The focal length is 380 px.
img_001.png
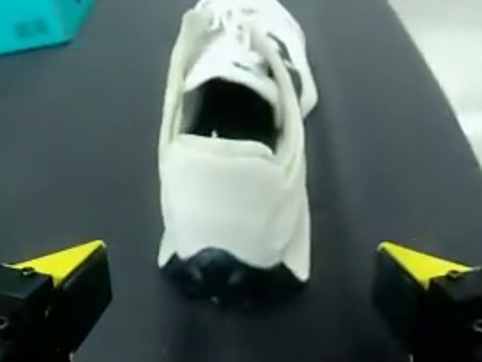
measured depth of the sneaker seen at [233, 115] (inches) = 8.9
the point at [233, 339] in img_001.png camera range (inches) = 8.1
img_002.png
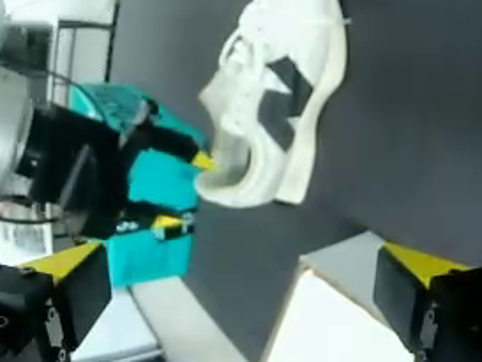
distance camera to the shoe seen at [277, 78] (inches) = 14.5
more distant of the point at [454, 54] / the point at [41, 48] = point at [41, 48]
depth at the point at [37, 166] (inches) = 10.3
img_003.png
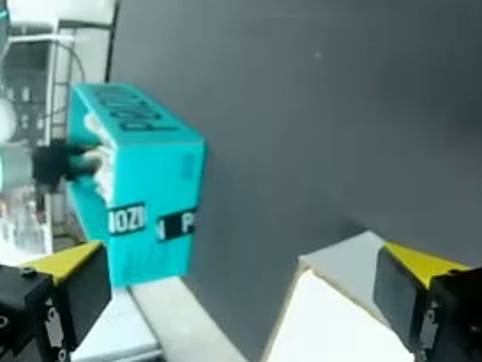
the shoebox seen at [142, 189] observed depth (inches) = 22.9
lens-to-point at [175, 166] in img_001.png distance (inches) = 5.5
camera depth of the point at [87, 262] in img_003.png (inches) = 3.9
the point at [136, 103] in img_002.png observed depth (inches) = 28.9
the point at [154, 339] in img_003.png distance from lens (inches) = 119.6
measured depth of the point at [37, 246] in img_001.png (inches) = 9.6
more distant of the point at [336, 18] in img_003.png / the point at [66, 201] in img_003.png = point at [66, 201] in img_003.png
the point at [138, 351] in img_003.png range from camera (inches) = 114.0
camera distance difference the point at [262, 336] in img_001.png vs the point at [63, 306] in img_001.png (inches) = 5.1
